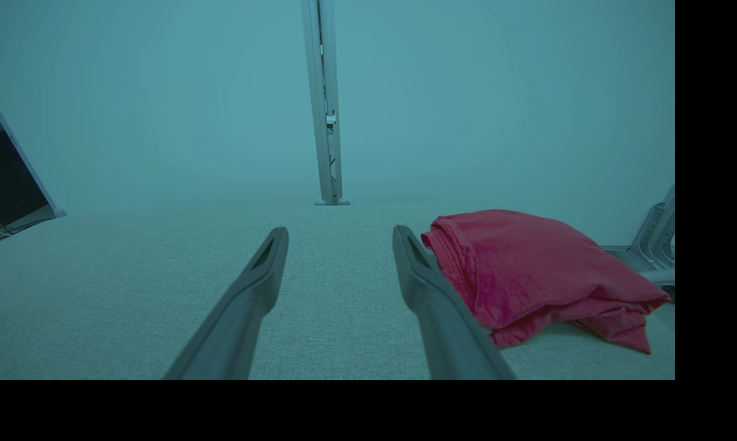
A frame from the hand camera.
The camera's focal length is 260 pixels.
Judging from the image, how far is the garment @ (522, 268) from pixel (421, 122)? Roughly 530 mm.
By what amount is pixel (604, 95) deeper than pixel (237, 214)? Roughly 102 mm farther from the camera.
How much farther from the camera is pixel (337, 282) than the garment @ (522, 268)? Estimated 64 mm.
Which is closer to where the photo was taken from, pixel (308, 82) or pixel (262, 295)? Pixel (262, 295), by the look of it.
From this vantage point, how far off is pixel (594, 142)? It's 665 mm away.
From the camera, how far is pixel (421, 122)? Approximately 695 mm.
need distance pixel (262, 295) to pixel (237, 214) It's about 460 mm.
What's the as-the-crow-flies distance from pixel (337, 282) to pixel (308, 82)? About 558 mm, straight-line.
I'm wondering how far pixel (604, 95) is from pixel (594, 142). Looks like 116 mm.
